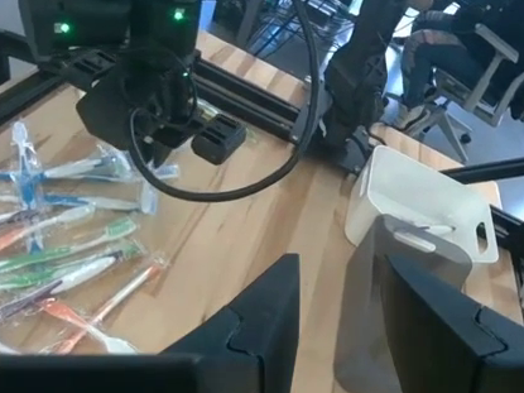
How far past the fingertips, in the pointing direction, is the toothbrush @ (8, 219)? 0.251 m
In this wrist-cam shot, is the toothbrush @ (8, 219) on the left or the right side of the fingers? left
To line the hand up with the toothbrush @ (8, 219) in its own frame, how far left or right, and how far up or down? left by 0.294 m, down by 0.097 m
